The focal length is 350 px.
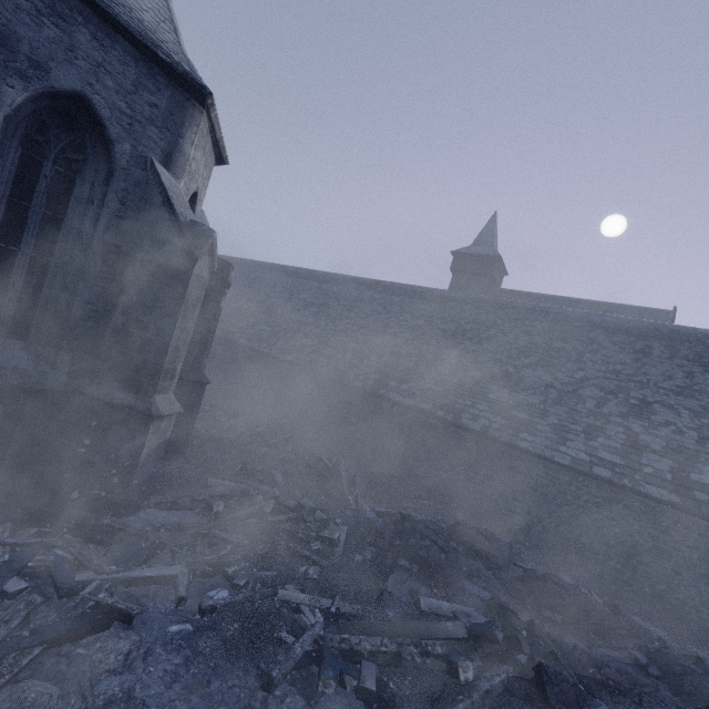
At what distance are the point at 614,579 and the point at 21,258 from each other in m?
14.6

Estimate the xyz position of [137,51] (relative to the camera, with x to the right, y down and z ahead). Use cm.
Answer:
(-317, -444, 519)

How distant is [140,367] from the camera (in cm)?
572

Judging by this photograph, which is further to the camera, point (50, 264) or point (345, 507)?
point (345, 507)

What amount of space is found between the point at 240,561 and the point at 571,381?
12270mm

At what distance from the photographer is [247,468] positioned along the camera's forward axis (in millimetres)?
9867

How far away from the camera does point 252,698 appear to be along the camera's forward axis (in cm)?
399

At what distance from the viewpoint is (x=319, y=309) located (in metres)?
21.0

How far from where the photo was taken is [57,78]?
4559 millimetres

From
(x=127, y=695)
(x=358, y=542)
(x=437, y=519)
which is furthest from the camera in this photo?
(x=437, y=519)

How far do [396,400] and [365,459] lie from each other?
107 inches

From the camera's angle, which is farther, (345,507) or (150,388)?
(345,507)

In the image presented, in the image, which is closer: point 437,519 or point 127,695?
point 127,695

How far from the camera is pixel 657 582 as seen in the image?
9.07m

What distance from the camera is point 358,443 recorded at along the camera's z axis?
14289 millimetres

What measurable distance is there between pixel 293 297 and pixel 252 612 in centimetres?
1961

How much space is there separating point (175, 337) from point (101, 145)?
299cm

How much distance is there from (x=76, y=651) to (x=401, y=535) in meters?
5.65

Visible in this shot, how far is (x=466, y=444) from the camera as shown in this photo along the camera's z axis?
12070mm

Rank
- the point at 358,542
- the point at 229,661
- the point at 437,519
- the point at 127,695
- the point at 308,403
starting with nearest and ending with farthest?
the point at 127,695
the point at 229,661
the point at 358,542
the point at 437,519
the point at 308,403

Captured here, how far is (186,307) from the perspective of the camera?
5.80 m

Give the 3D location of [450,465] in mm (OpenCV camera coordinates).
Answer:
(3311, 3847, 12250)

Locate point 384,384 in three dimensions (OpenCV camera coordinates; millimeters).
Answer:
(1235, 1235, 14367)
